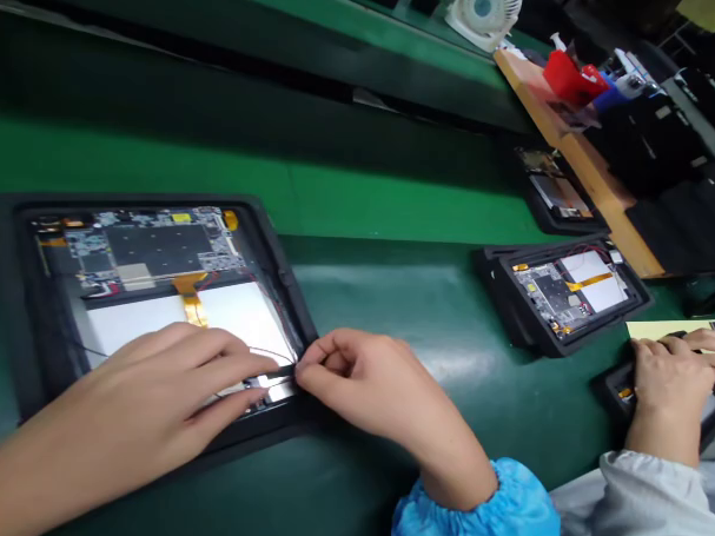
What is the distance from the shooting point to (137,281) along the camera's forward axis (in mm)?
276

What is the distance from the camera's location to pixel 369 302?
345 millimetres

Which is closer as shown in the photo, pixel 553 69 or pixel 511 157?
pixel 511 157

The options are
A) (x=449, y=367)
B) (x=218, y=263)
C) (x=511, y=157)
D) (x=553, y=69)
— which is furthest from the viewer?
(x=553, y=69)

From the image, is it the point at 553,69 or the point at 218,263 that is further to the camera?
the point at 553,69

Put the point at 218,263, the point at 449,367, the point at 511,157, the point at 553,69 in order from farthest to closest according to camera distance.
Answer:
the point at 553,69
the point at 511,157
the point at 449,367
the point at 218,263

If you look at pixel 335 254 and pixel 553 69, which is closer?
pixel 335 254

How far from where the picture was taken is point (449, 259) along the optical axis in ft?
1.335

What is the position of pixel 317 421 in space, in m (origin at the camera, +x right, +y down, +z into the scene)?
(-0.028, 0.147, 0.268)

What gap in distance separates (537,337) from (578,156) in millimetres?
504

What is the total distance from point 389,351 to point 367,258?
0.166m

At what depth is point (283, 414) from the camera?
0.261 metres

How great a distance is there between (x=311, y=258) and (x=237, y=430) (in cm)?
18.6

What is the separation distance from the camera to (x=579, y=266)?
422 millimetres

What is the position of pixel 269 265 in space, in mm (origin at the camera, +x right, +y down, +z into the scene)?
(-67, -2, 311)

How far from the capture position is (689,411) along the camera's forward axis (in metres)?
0.321

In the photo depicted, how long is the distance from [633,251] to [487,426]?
0.460 m

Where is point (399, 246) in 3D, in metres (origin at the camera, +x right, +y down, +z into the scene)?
(0.046, -0.030, 0.396)

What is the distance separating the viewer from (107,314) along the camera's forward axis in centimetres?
26.0

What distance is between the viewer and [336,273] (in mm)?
351

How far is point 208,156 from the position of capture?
394 mm

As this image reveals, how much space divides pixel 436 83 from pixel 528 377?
2.779ft

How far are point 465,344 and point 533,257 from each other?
16.4 cm
